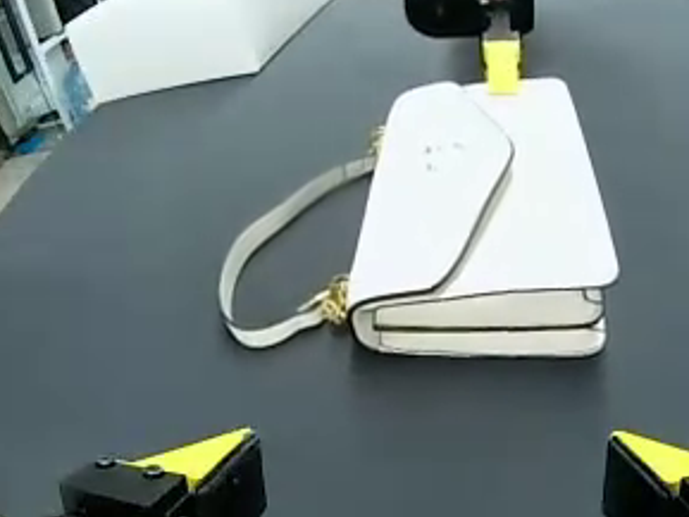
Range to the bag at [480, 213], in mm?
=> 263 mm.
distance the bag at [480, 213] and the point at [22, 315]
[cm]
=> 39.2 cm.
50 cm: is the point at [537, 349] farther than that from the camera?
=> No.
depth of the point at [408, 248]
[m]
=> 0.260 m.
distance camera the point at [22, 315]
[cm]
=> 38.6 cm.
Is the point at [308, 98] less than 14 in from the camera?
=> No.
